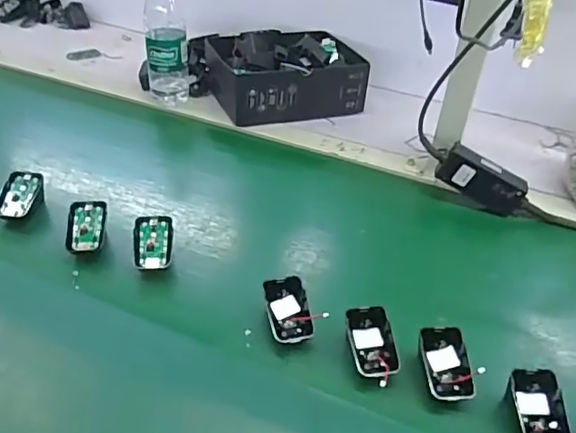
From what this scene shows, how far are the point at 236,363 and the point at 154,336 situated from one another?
3.56 inches

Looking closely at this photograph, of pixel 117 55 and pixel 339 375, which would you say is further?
pixel 117 55

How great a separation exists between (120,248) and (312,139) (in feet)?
1.224

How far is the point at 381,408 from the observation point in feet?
1.678

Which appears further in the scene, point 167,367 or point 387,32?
point 387,32

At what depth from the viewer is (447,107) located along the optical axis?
74.8 centimetres

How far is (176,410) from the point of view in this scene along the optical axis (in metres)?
0.495

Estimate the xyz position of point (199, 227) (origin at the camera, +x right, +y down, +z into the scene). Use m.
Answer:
(-0.113, 0.014, 0.694)

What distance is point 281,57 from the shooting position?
96.6 centimetres

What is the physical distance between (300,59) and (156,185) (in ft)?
1.154

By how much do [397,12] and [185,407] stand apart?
876mm

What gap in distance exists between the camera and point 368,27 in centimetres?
109.7

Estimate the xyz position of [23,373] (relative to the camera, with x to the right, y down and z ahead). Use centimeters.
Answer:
(-24.9, 14.7, 51.4)

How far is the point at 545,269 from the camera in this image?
2.526ft

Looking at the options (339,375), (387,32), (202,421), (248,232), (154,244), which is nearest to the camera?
(202,421)

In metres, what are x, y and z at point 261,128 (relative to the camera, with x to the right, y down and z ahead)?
(-0.045, -0.147, 0.913)

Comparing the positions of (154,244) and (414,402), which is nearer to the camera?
(414,402)

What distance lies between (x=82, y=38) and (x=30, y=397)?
2.989 feet

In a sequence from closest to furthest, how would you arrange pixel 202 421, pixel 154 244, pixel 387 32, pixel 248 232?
pixel 202 421 → pixel 154 244 → pixel 248 232 → pixel 387 32

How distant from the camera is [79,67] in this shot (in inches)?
41.72

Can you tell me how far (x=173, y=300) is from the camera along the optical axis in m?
0.606

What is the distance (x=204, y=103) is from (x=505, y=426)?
70.2cm

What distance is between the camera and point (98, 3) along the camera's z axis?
1.340 m
